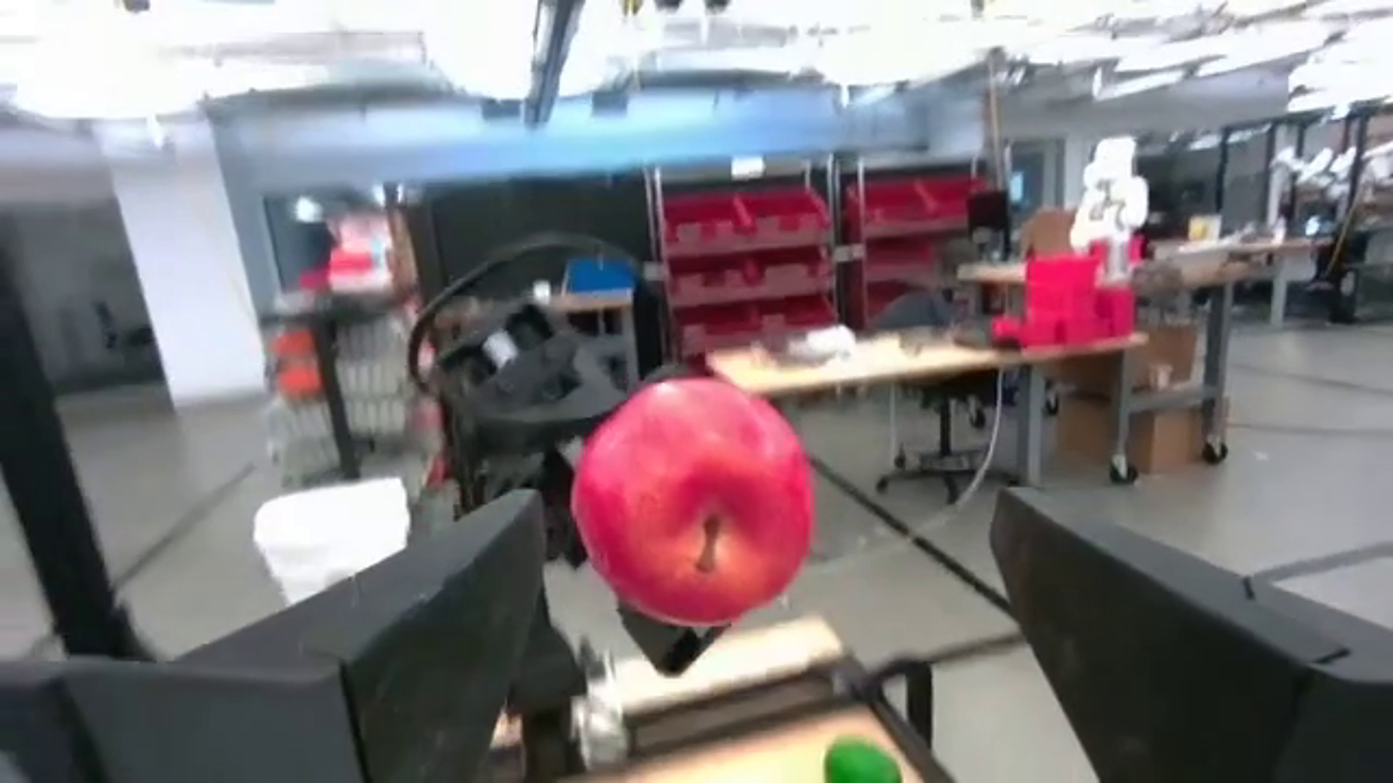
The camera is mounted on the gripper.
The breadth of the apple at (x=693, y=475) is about 7.7 cm.
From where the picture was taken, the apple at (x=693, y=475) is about 20.9 cm away.
